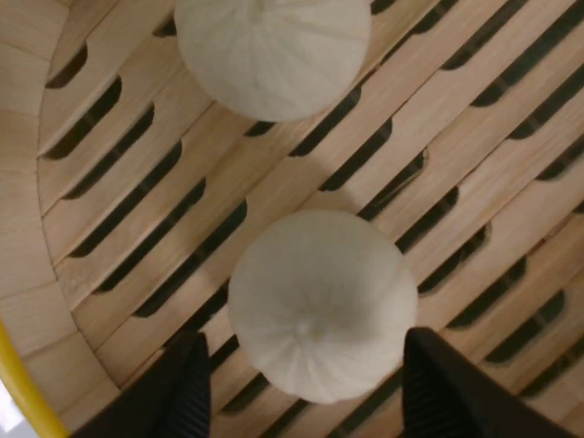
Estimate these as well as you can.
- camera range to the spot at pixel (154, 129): 7in
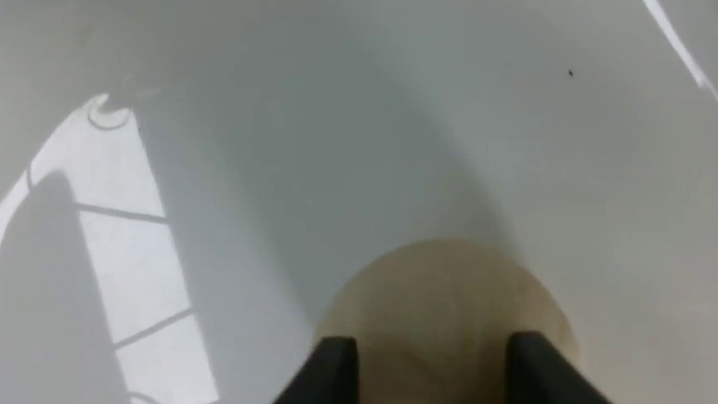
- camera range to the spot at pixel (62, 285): 8in
